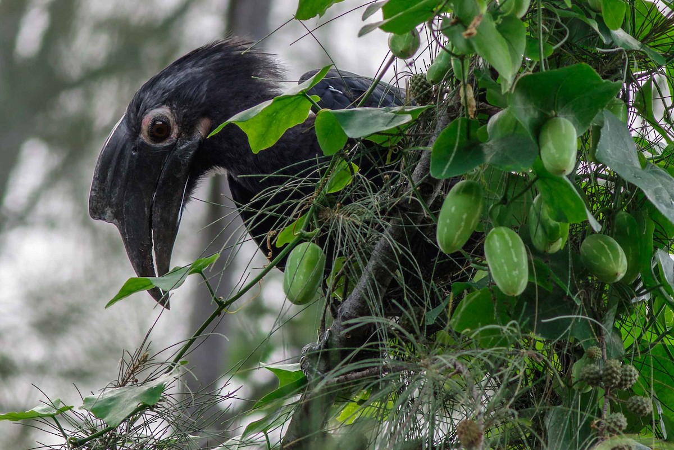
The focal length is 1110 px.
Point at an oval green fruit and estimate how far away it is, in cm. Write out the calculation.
Location: (459, 215)
Edges: (445, 252), (473, 181)
Apparent size = sqrt((473 - 445)^2 + (252 - 181)^2) = 76 px
True size: about 4.9 cm
Depth = focal length * true size / apparent size = 1110 * 4.9 / 76 = 71.6 cm
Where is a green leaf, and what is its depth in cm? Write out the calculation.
Location: (276, 114)
Edges: (209, 137), (329, 67)
Apparent size = sqrt((329 - 209)^2 + (137 - 67)^2) = 139 px
True size: about 10.3 cm
Depth = focal length * true size / apparent size = 1110 * 10.3 / 139 = 82.3 cm
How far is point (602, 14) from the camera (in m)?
0.773
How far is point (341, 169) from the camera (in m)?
0.842
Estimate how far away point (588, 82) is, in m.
0.696
